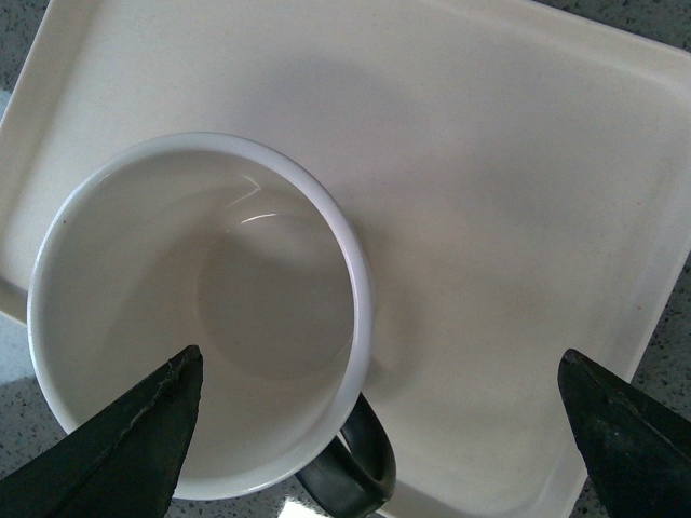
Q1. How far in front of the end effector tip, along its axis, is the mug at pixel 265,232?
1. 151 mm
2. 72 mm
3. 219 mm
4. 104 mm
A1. 4

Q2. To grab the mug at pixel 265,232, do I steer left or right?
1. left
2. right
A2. 1

